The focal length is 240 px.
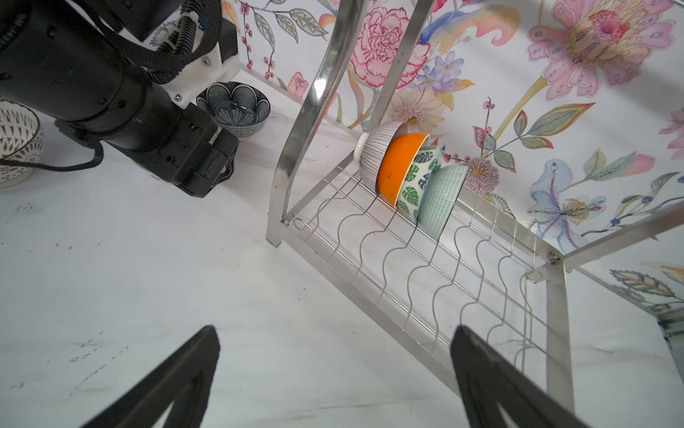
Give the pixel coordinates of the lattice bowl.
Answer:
[16, 144]

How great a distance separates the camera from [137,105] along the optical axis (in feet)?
0.552

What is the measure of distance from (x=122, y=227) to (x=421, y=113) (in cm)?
52.9

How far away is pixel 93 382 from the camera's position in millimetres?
216

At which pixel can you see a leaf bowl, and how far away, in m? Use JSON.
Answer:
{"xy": [412, 186], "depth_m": 0.329}

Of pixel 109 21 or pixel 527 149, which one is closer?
pixel 109 21

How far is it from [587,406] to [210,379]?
1.639 ft

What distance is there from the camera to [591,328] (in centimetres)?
40.5

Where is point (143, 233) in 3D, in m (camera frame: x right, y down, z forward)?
(-0.236, 0.036, 0.299)

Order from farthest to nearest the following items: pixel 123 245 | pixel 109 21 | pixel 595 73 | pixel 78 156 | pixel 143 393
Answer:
pixel 595 73
pixel 78 156
pixel 123 245
pixel 109 21
pixel 143 393

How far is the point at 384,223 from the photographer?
0.414 metres

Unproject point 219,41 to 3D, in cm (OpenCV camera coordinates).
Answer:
(-10.4, -13.8, 21.9)

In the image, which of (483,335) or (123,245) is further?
(483,335)

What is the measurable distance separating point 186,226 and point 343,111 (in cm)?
40.7

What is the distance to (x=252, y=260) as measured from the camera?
317 millimetres

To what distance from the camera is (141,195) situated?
32.6 cm

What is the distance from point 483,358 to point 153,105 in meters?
0.243

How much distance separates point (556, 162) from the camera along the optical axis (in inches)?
17.48

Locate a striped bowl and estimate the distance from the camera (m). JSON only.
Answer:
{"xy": [378, 148], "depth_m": 0.338}

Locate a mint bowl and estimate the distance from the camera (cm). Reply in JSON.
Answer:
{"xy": [442, 198], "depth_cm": 32.1}

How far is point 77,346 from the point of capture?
226mm
